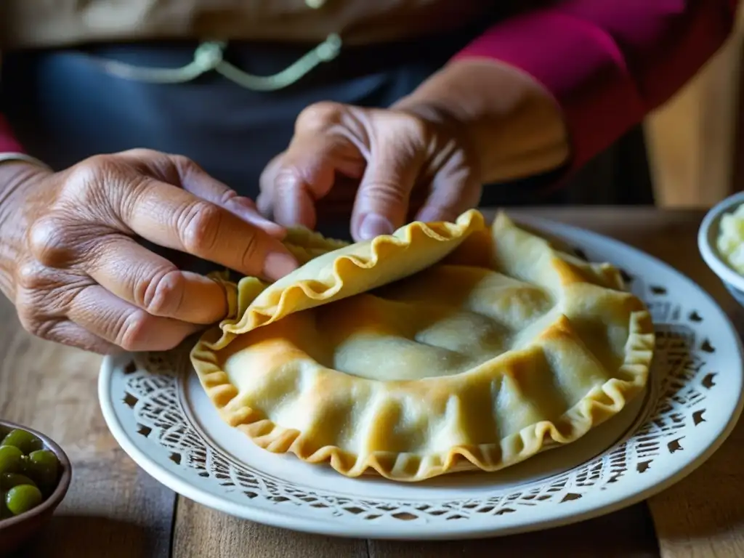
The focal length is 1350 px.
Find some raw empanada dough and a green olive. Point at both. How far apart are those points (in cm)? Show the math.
Raw empanada dough: at (426, 352), depth ≈ 58.7 cm
Green olive: at (42, 468), depth ≈ 53.7 cm
Gap in the image plane ≈ 16.0 cm
Depth gap = 58.7 - 53.7 = 5.0 cm
Straight-line distance = √(gap in the image plane² + depth gap²) = √(16.0² + 5.0²) = 16.8 cm
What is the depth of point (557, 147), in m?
0.800
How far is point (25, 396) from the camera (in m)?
0.650
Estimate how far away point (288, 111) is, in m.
0.834
